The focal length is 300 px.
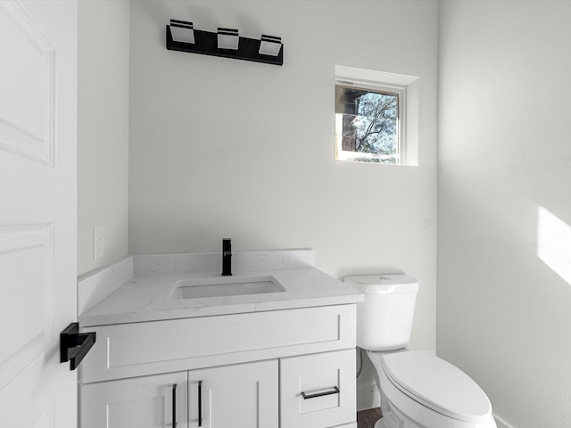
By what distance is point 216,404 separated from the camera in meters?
0.96

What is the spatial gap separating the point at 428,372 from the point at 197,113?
63.8 inches

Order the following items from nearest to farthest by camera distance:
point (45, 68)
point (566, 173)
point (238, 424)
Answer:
point (45, 68)
point (238, 424)
point (566, 173)

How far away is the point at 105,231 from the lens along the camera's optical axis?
113 centimetres

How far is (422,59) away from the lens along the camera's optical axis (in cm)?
189

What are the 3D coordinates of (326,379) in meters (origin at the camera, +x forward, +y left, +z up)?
(1.07, -0.15, -0.60)

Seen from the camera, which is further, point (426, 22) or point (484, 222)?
point (426, 22)

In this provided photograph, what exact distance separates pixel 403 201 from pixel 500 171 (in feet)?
1.67

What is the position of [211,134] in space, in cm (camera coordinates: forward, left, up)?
(153, 39, 41)

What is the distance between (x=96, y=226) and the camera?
1038mm

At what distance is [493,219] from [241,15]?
1713 mm

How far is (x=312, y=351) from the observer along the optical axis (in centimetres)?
106

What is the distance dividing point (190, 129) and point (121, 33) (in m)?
0.48

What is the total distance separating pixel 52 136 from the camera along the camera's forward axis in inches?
21.0

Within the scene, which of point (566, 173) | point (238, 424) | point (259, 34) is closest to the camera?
point (238, 424)

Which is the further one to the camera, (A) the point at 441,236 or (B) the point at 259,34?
(A) the point at 441,236

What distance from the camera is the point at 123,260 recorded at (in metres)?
1.27

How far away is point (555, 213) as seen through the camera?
1.26 metres

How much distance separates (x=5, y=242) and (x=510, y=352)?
6.29 ft

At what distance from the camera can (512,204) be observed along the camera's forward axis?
1450 mm

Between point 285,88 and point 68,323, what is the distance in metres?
1.45

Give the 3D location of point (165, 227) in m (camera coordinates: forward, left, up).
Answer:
(1.48, 0.60, -0.07)
